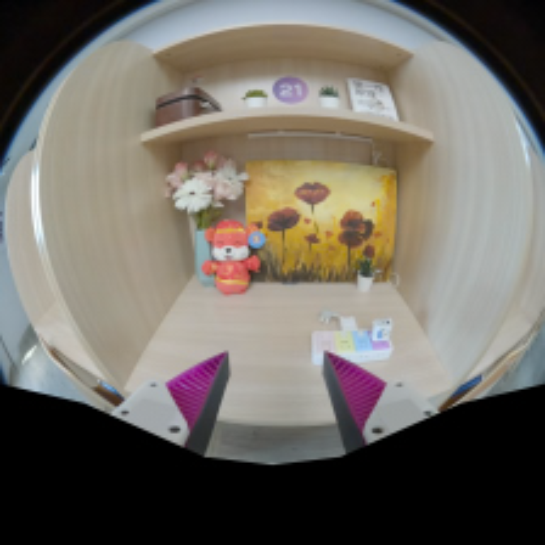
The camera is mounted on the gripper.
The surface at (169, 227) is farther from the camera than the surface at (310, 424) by 30.1 cm.
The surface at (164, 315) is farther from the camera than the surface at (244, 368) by 15.2 cm.
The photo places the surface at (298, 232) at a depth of 62.9 cm.
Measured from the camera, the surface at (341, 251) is 63.9 cm away.
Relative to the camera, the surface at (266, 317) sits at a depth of 56.2 cm.
